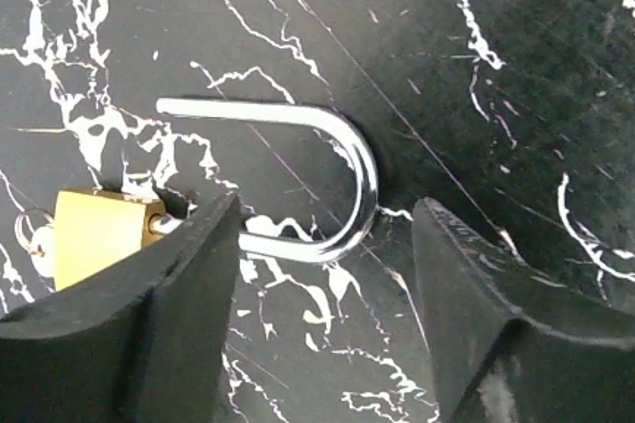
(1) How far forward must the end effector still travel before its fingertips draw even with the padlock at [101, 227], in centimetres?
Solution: ~2.1 cm
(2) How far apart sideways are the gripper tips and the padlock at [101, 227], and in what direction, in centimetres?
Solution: left: 7.9 cm
